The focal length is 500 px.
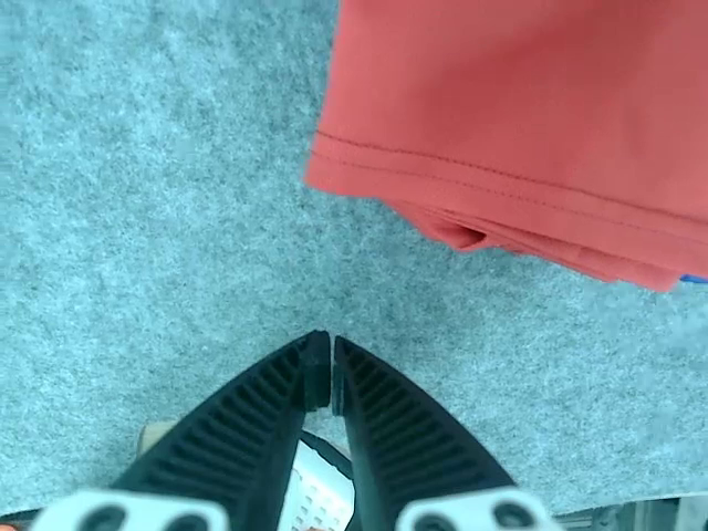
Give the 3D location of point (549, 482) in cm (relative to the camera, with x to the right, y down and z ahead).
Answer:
(9.8, 11.5, 26.6)

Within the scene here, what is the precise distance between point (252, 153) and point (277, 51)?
3.8 cm

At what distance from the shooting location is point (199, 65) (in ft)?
0.59

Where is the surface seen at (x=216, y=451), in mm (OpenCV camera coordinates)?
(-26, 33, 89)

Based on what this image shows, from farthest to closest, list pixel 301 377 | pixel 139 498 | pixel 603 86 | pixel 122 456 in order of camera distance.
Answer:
pixel 122 456 → pixel 603 86 → pixel 301 377 → pixel 139 498

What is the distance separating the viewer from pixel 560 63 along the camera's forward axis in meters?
0.14

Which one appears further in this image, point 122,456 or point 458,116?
point 122,456

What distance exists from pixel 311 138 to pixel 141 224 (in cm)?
8.2

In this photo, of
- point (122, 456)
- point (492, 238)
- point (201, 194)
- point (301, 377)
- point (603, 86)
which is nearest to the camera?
point (301, 377)

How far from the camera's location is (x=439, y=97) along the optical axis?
142 millimetres

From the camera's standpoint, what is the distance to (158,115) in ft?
0.62

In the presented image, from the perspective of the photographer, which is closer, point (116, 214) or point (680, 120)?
point (680, 120)

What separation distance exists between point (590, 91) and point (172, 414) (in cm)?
23.6

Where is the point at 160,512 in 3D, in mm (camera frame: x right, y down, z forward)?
(-29, 35, 71)

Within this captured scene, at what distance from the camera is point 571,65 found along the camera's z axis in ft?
0.46

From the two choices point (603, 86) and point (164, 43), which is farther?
point (164, 43)

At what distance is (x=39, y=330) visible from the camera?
0.778ft

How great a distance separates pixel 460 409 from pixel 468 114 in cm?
15.4

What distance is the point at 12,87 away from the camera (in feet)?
0.61

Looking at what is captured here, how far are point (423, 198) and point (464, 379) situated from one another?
0.11 meters

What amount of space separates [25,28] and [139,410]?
0.18 meters

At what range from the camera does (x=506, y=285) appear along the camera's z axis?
21.5 centimetres

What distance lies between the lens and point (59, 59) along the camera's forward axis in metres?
0.18
